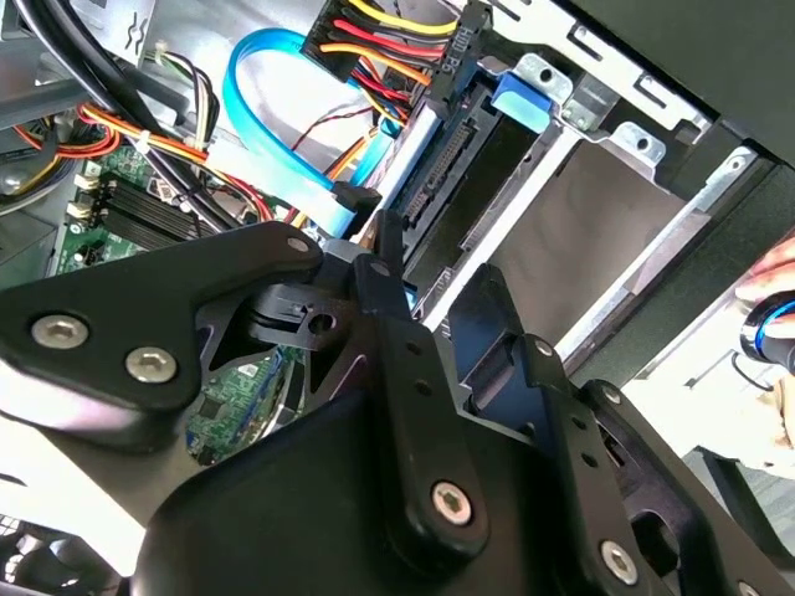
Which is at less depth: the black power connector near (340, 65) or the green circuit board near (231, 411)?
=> Measured from the camera, the closer of the black power connector near (340, 65) and the green circuit board near (231, 411) is the black power connector.
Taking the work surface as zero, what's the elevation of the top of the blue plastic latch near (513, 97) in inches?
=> The top of the blue plastic latch near (513, 97) is 6.5 inches above the work surface.
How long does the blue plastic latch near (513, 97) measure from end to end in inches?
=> At full length, the blue plastic latch near (513, 97) measures close to 0.7 inches.
